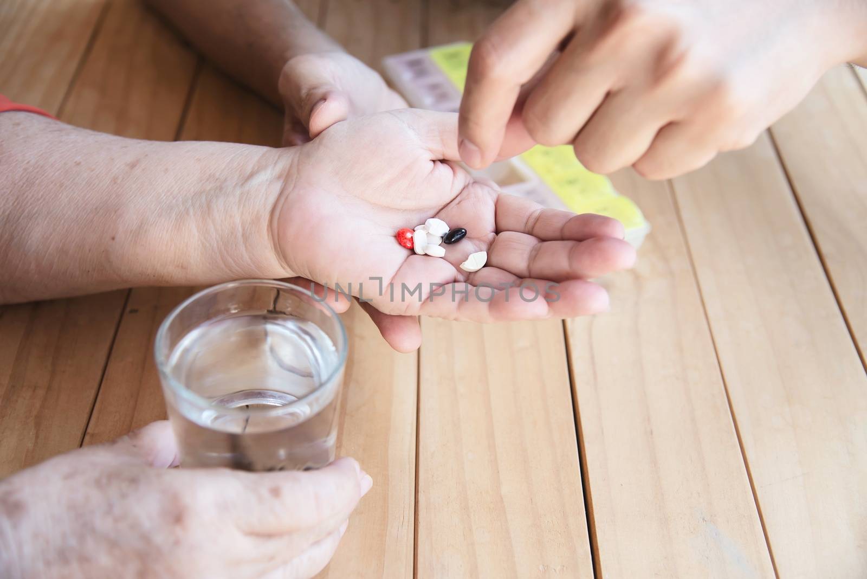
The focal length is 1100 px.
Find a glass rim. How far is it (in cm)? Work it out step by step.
Location: (245, 411)
Edge pixels: (154, 355), (348, 341)
Size in the image = sqrt((348 - 154)**2 + (355 - 341)**2) = 195 px
Actual size ~ 7.5 cm
Depth = focal length * actual size / size in the image = 1100 * 7.5 / 195 = 42.3 cm
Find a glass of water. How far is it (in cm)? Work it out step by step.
Location: (252, 377)
Edge pixels: (219, 285), (287, 469)
Size in the image = sqrt((287 - 219)**2 + (469 - 285)**2) = 196 px
Actual size ~ 8.0 cm
Depth = focal length * actual size / size in the image = 1100 * 8.0 / 196 = 44.9 cm
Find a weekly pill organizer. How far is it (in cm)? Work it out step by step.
Location: (528, 167)
Edge pixels: (393, 56), (642, 240)
Size in the image = sqrt((642 - 393)**2 + (240 - 56)**2) = 310 px
Actual size ~ 19.3 cm
Depth = focal length * actual size / size in the image = 1100 * 19.3 / 310 = 68.5 cm
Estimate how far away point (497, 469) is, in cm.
51.9
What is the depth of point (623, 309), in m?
0.60
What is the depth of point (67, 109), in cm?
69.3
